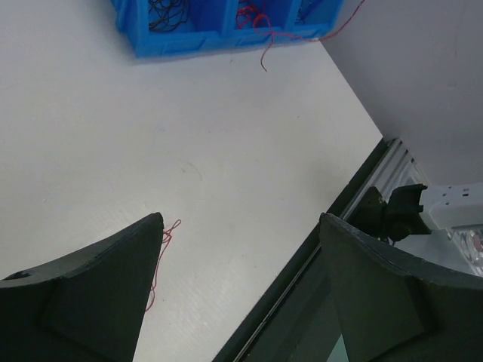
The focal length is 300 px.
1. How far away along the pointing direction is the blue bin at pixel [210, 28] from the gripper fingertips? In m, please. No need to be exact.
0.44 m
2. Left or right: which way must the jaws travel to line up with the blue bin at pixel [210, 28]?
left
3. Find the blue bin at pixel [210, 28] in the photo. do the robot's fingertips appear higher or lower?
lower
